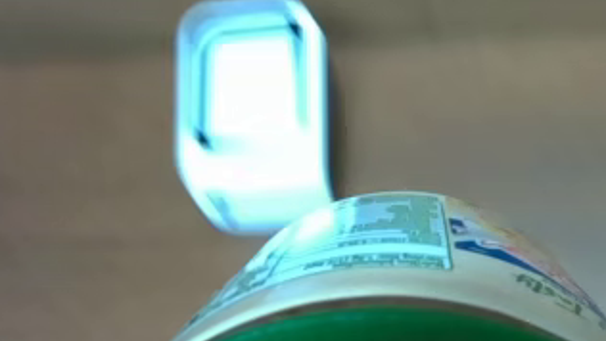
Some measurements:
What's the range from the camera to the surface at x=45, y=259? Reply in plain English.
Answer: The depth is 18 in.
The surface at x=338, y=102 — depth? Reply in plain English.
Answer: The depth is 18 in.
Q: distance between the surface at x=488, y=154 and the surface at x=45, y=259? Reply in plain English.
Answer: Straight line: 12 in.
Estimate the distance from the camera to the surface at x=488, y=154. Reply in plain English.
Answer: Its depth is about 16 in.
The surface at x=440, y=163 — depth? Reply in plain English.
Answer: The surface at x=440, y=163 sits about 16 in away.
